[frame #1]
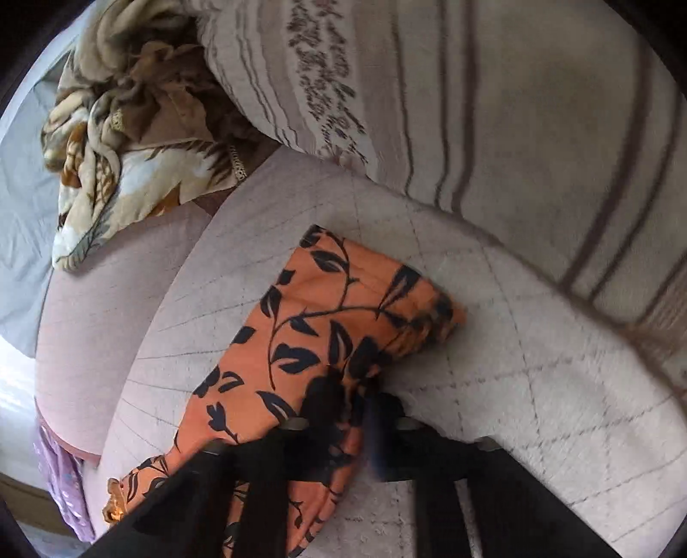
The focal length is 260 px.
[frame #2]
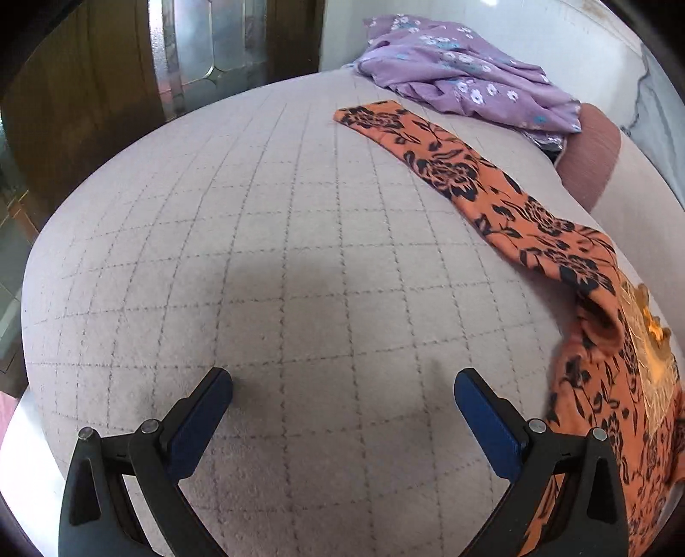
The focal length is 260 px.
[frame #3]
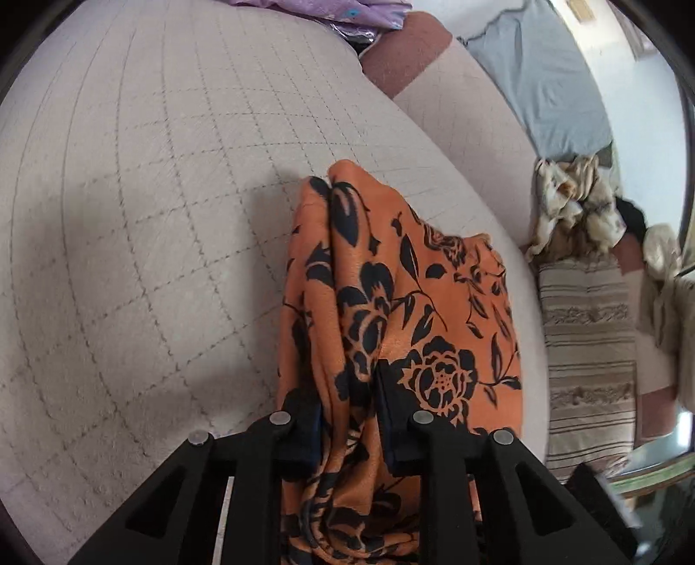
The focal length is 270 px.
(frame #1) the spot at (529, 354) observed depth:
9.7 cm
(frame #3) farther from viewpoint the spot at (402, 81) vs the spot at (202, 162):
The spot at (402, 81)
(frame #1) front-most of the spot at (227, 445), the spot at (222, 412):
The spot at (227, 445)
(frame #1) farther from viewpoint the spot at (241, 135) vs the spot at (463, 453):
The spot at (241, 135)
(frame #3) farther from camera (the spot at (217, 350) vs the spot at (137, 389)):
The spot at (217, 350)
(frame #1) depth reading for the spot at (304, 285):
15.0 cm
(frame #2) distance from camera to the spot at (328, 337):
12.8 cm
